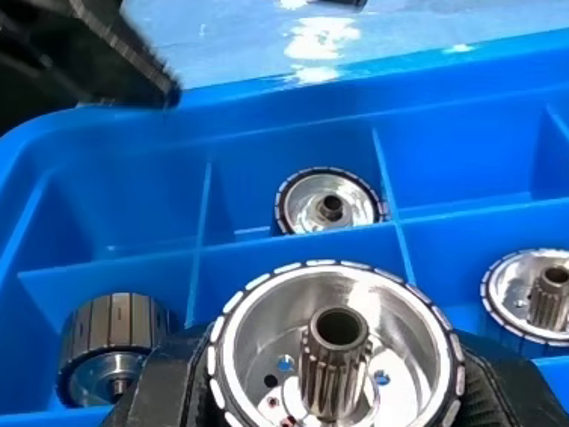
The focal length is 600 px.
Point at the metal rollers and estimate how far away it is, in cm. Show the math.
Location: (331, 385)
Endpoints: (212, 394), (461, 394)
Span in pixels = 461 - 212 = 249 px
Physical span ≈ 3.2 cm
Distance = focal length · physical span / span in pixels = 600 · 3.2 / 249 = 7.7 cm
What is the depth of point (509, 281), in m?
0.15
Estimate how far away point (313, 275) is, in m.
0.09
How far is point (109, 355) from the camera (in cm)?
13.8
